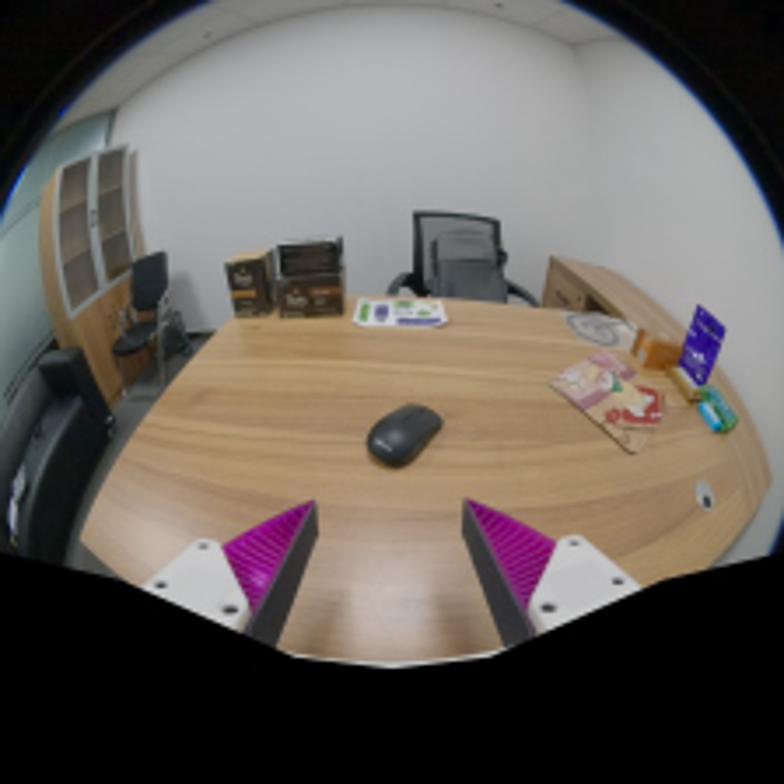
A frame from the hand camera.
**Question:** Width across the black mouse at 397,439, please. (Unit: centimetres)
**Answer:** 5.4cm.

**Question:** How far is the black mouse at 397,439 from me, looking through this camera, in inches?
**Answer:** 13.6in.

